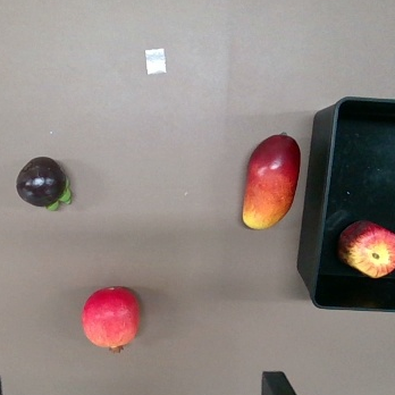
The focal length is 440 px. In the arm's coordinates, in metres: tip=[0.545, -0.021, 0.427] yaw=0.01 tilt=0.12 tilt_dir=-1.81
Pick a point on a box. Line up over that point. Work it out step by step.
Box: pixel (323, 212)
Going straight down, the gripper lands at: (164, 197)
Error right in the image ≈ 0.184 m
Error up in the image ≈ -0.007 m
Image right, in the arm's axes = (cos(yaw), sin(yaw)) = (cos(0.01), sin(0.01)) = (1.000, 0.010)
Image up, in the arm's axes = (-sin(yaw), cos(yaw)) = (-0.010, 1.000)
Move = error right × image right + error up × image up = 0.184 × (1.000, 0.010) + (-0.007) × (-0.010, 1.000) = (0.184, -0.005) m
Target = tip + move = (0.545, -0.021) + (0.184, -0.005) = (0.729, -0.026) m
Distance to move = √(0.184² + (-0.005)²) = 0.184 m
Lined up before moving (within 0.02 m)? 0.184 ≥ 0.02, so no
